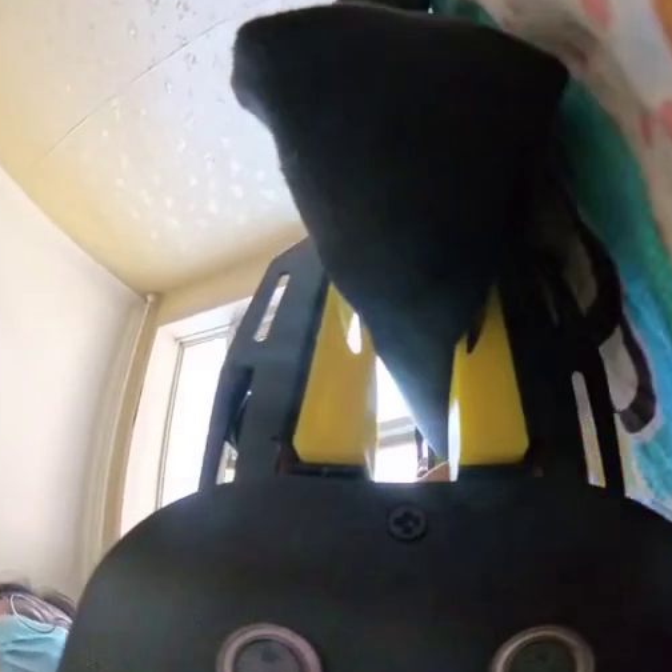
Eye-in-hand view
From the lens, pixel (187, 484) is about 2.12 metres away.
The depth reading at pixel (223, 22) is 1.07 metres.
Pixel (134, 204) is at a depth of 1.97 metres.
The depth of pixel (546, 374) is 0.07 metres.
